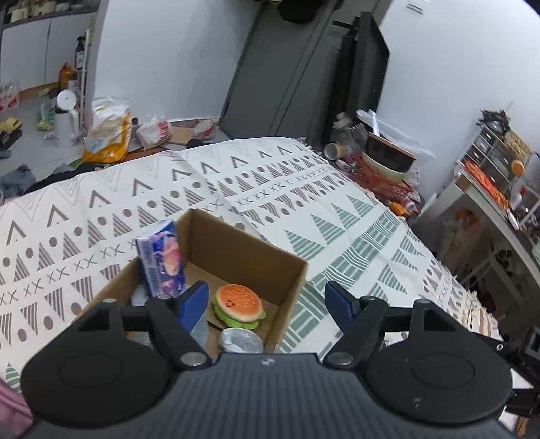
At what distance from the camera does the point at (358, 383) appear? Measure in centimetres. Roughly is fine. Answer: 5 cm.
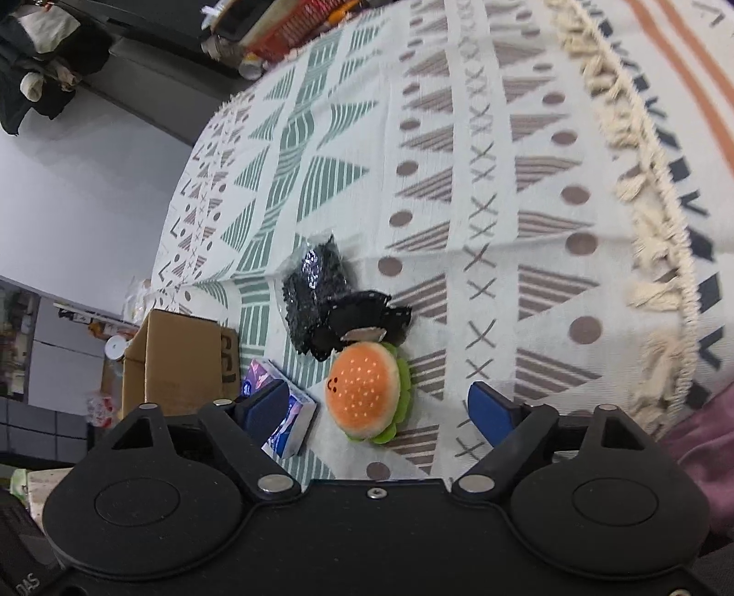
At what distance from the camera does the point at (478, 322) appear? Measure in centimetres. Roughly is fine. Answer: 18 cm.
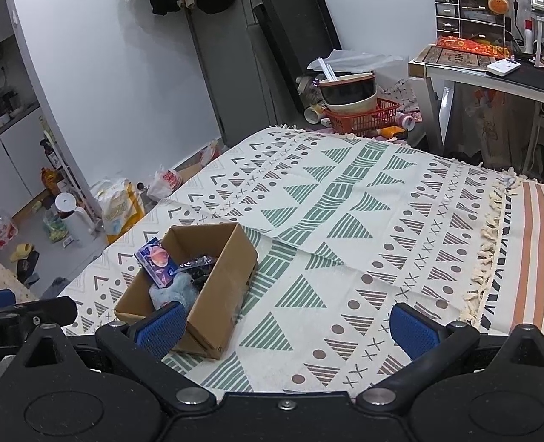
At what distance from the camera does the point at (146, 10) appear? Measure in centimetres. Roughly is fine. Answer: 129 cm.
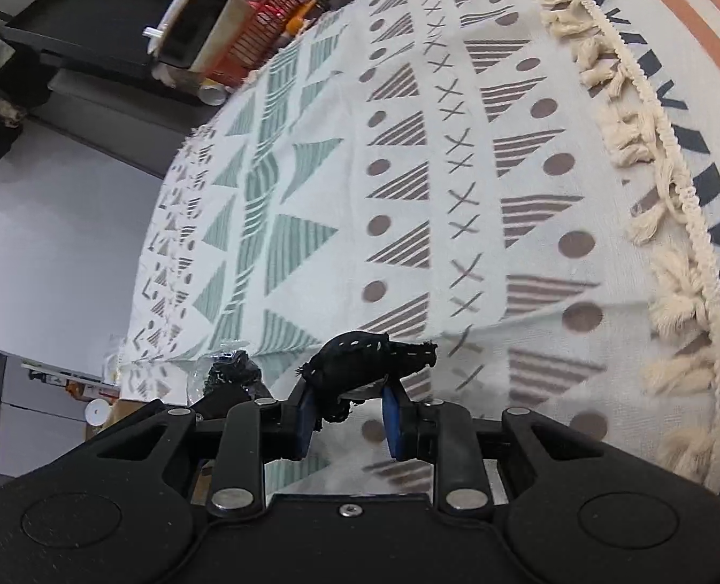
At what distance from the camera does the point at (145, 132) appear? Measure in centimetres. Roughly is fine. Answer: 127 cm.
